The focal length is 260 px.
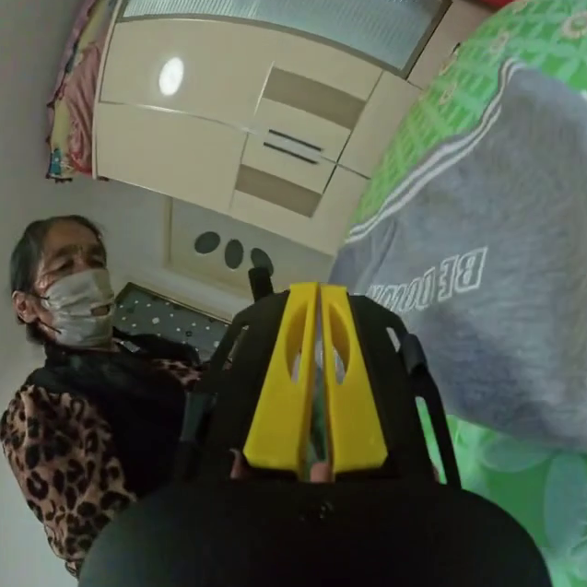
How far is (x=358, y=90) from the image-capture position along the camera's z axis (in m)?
0.904

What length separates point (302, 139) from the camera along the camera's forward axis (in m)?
1.089

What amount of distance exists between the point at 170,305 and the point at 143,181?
181.4 centimetres

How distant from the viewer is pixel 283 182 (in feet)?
4.074

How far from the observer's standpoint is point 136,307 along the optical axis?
2677 millimetres

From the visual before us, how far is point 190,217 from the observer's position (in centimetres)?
235.4

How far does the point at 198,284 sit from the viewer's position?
9.663 ft

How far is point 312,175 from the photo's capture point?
1.191 m

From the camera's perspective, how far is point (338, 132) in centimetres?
103.9

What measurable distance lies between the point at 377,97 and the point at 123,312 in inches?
117.40

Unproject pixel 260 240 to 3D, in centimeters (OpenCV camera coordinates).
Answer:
(-31.8, -50.7, 243.1)

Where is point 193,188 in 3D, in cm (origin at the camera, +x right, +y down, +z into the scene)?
(-55.8, -58.8, 133.9)

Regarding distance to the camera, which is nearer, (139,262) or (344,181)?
(344,181)

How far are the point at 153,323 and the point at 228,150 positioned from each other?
2158 millimetres

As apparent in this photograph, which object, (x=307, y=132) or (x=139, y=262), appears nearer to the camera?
(x=307, y=132)

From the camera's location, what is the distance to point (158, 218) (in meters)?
2.356

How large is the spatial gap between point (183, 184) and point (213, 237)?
3.857 feet

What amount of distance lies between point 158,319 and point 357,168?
2541mm

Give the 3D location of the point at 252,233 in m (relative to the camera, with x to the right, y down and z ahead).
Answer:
(-0.392, -0.561, 2.392)

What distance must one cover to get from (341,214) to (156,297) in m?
2.494

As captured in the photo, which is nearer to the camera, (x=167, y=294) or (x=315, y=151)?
(x=315, y=151)
